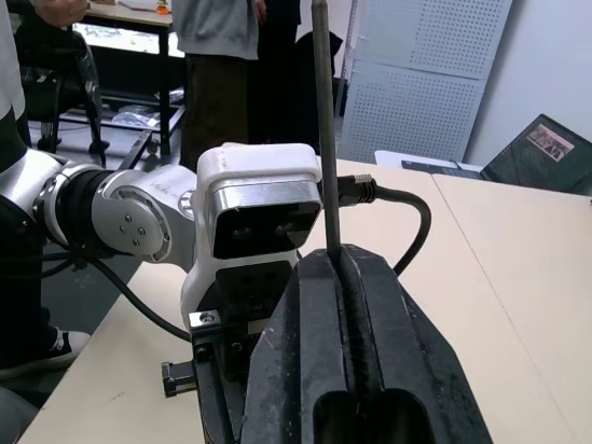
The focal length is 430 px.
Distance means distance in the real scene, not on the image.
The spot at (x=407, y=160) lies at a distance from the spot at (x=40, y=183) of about 91 cm.
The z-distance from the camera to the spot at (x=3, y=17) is 66 cm.
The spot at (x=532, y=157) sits 95 cm from the camera.
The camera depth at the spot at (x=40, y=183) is 30 cm.
